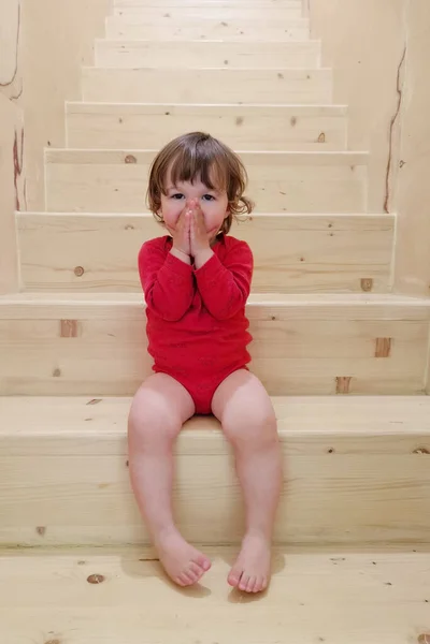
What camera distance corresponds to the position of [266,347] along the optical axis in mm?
1047

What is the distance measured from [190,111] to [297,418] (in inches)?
45.7

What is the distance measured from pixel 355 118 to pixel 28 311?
44.3 inches

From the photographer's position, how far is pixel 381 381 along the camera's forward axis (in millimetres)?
1061

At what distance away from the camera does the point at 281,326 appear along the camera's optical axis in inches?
41.1

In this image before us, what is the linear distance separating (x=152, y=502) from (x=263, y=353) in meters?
0.38

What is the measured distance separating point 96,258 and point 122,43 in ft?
4.40

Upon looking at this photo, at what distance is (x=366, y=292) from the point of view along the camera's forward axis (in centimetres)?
125

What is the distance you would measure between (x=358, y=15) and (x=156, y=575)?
162 centimetres

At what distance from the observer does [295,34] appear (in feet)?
7.82

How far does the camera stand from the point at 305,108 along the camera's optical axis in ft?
5.59

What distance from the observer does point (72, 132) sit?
171cm

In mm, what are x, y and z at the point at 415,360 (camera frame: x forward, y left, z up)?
(1055, -391, -75)

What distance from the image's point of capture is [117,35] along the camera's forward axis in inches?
94.7

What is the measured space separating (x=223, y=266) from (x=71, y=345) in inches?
13.7

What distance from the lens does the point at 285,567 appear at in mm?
778

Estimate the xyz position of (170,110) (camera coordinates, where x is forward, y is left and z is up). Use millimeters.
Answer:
(1700, 140, 668)

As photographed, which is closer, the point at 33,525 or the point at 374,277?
the point at 33,525

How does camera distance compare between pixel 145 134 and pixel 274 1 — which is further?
pixel 274 1

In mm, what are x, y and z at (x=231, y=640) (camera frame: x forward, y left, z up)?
(641, -20, -378)

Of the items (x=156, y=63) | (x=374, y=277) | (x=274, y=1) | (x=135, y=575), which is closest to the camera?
(x=135, y=575)

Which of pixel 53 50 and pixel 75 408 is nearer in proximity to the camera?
pixel 75 408

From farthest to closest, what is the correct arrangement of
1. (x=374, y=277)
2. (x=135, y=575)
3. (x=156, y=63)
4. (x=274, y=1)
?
(x=274, y=1) → (x=156, y=63) → (x=374, y=277) → (x=135, y=575)
